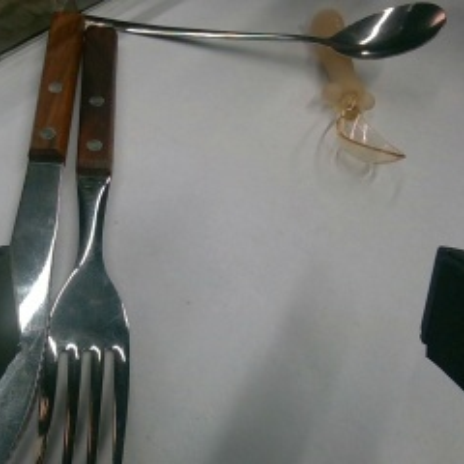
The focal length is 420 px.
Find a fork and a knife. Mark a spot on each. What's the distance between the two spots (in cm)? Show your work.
Fork: pixel (89, 333), depth: about 12.4 cm
Knife: pixel (12, 399), depth: about 11.1 cm
Gap across the image: about 2.3 cm
Depth gap = 12.4 - 11.1 = 1.3 cm
Total distance = sqrt(gap across the image^2 + depth gap^2) = sqrt(2.3^2 + 1.3^2) = 2.6 cm
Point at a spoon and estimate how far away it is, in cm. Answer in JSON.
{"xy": [393, 31], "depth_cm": 19.8}
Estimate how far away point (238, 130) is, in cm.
19.1
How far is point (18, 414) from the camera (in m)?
0.11
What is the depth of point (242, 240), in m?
0.15
